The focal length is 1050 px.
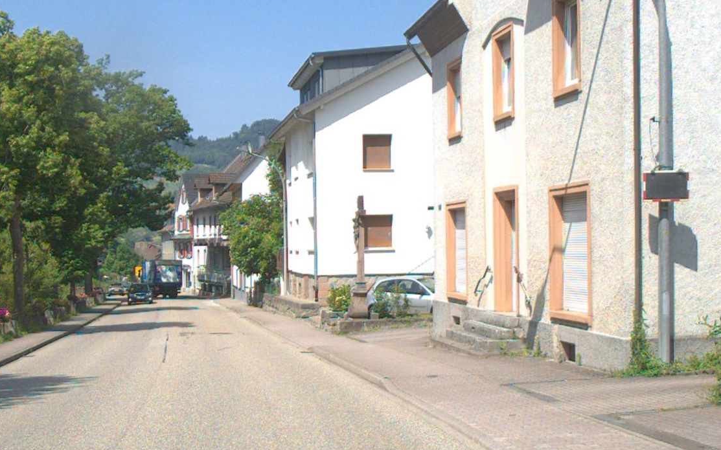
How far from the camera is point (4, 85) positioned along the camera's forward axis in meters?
34.1

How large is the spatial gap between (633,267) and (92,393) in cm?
822

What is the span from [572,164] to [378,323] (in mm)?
14225

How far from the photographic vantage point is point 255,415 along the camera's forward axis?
12265mm

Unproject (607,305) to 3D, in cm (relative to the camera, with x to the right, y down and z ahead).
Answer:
(387, 121, 1657)

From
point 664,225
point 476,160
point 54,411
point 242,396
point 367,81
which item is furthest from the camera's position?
point 367,81

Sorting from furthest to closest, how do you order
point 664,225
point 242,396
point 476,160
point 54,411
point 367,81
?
point 367,81
point 476,160
point 664,225
point 242,396
point 54,411

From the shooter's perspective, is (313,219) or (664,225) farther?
(313,219)

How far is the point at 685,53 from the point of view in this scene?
16079mm

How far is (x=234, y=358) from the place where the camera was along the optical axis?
22.0 metres

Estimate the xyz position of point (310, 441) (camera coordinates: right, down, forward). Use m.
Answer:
(-0.49, 2.04, 10.23)

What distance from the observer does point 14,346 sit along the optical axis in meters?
26.7

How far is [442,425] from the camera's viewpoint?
38.0 feet

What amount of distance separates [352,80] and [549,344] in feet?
74.9

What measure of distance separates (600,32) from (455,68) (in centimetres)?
888

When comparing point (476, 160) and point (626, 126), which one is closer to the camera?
point (626, 126)

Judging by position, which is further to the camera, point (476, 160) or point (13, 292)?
point (13, 292)

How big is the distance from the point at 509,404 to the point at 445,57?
14.4m

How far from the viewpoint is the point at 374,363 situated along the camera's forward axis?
1880 cm

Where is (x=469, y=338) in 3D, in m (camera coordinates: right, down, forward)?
(2.18, 2.19, 21.10)

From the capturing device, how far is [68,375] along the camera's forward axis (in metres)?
18.6

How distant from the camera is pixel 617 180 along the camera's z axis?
16.2 meters

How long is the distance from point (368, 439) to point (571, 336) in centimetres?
832
